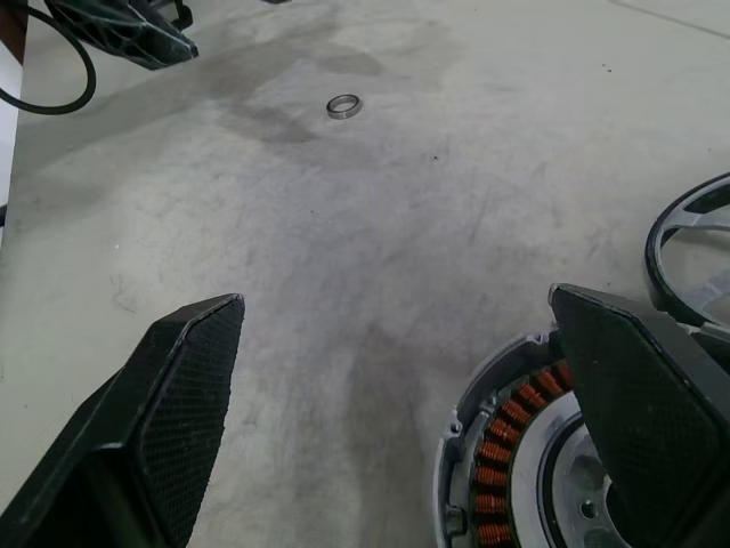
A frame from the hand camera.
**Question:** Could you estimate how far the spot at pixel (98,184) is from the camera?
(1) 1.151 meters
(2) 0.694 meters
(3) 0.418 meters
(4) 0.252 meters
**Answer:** 4

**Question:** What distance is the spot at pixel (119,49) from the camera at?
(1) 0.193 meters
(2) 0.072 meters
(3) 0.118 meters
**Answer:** 1

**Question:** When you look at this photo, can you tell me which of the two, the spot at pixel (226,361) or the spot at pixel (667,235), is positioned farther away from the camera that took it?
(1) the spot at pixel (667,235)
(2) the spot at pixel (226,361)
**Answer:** 1

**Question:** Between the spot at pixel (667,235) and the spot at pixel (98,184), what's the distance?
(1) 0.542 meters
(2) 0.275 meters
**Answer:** 2

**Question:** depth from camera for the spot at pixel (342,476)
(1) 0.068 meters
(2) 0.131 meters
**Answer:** 2

